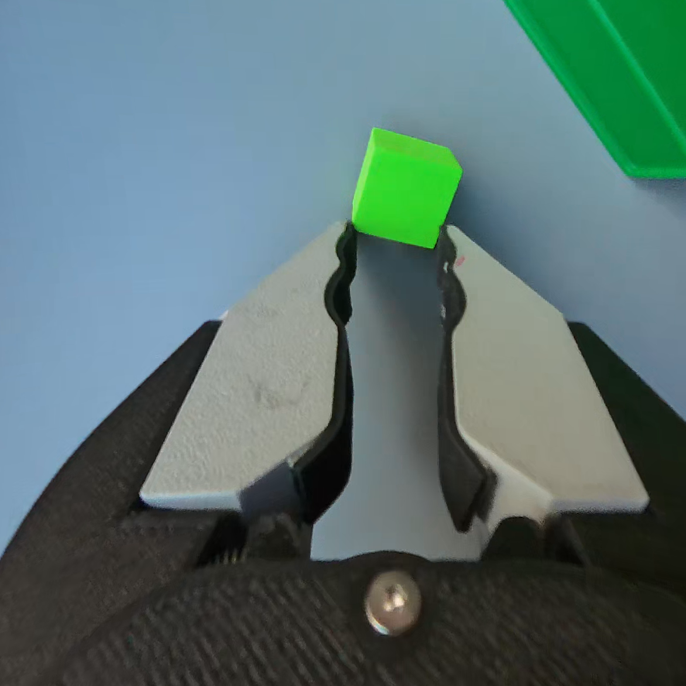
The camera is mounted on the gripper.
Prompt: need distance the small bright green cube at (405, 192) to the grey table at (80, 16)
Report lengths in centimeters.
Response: About 10.6 centimeters apart.

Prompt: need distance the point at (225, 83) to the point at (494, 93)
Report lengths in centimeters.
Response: About 8.9 centimeters apart.

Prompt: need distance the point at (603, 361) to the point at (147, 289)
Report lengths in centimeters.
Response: About 12.7 centimeters apart.

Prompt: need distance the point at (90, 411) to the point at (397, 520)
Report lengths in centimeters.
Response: About 10.4 centimeters apart.

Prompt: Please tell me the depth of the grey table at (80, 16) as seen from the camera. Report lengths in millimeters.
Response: Maybe 132 millimeters.

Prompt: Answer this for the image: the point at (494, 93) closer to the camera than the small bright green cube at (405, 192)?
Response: no

